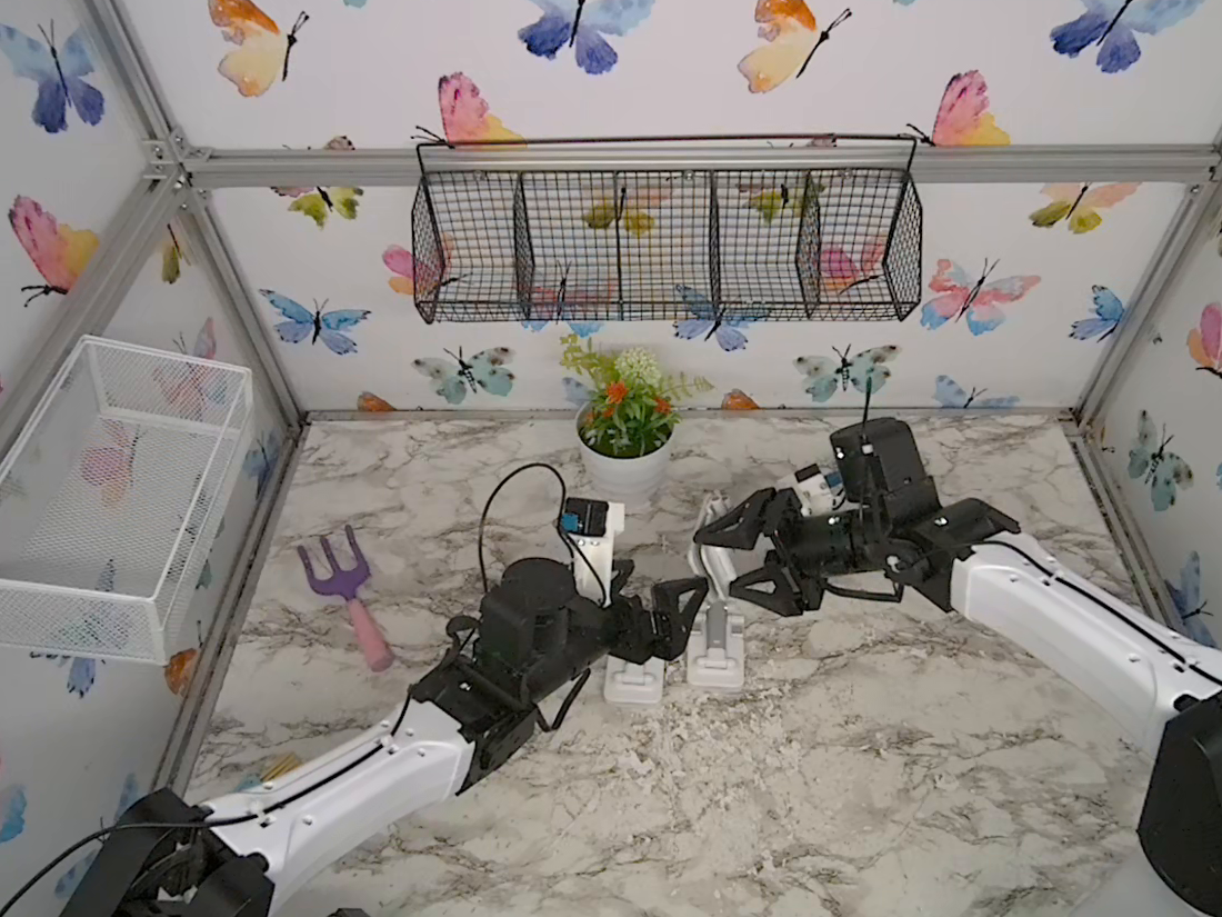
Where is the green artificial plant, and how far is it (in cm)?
(634, 414), 98.3 cm
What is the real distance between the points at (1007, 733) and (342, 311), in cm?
98.3
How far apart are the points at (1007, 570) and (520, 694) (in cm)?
36.5
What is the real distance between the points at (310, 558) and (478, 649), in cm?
52.3
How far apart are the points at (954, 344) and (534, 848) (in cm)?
85.0
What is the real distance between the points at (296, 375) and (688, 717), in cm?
75.1
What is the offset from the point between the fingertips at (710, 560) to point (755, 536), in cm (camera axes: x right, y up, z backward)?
3.6, 2.7, 7.0
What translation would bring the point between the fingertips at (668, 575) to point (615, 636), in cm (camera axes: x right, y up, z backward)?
-4.7, -4.5, 8.6
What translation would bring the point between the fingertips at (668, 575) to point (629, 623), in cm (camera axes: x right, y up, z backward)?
-3.5, -3.1, 9.8
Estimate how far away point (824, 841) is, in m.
0.856
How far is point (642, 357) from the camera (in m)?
1.057
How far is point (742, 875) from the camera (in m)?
0.837
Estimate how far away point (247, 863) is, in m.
0.435
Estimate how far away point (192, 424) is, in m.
0.833
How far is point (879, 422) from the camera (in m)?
0.703
